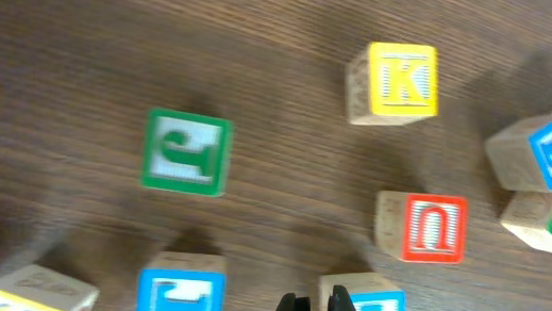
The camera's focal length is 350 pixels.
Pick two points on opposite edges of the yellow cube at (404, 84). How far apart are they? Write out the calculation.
True span ≈ 4.1 cm
Opposite edges: (347, 84), (437, 84)
Span in pixels = 437 - 347 = 90 px
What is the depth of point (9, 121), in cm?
14.5
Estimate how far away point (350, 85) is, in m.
0.167
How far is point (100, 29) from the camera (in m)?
0.151
